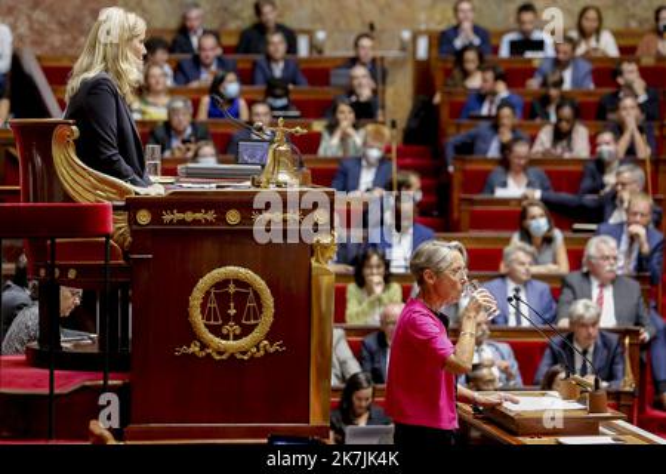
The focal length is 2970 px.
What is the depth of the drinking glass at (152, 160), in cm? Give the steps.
Edges: (153, 143), (154, 178)
Actual size ≈ 10.7 cm
Size in the image = √((154 - 153)² + (178 - 143)²) = 35 px
Depth = focal length · actual size / size in the image = 2970 · 10.7 / 35 = 908.0 cm
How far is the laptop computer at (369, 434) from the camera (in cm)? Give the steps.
Edges: (345, 434), (393, 434)
Actual size ≈ 18.8 cm
Size in the image = 393 - 345 = 48 px
Depth = focal length · actual size / size in the image = 2970 · 18.8 / 48 = 1163.2 cm
